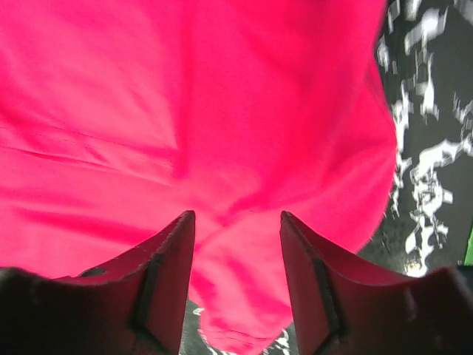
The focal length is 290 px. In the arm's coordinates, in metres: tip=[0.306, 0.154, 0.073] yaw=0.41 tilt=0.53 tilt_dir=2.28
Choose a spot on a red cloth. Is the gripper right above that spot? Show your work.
Red cloth: pixel (237, 111)
Going straight down, the gripper lands at: (251, 175)
Gap right in the image: about -0.010 m
Gap up in the image: about 0.046 m
Image right, in the arm's axes = (cos(yaw), sin(yaw)) = (cos(0.41), sin(0.41)) = (0.917, 0.399)
Image up, in the arm's axes = (-sin(yaw), cos(yaw)) = (-0.399, 0.917)
Move = gap right * image right + gap up * image up = -0.010 * (0.917, 0.399) + 0.046 * (-0.399, 0.917) = (-0.028, 0.038) m
Goal = tip + move = (0.306, 0.154) + (-0.028, 0.038) = (0.278, 0.192) m
Length of the move = sqrt((-0.028)^2 + 0.038^2) = 0.047 m
Lined up (within 0.02 m)? 0.047 >= 0.02, so no
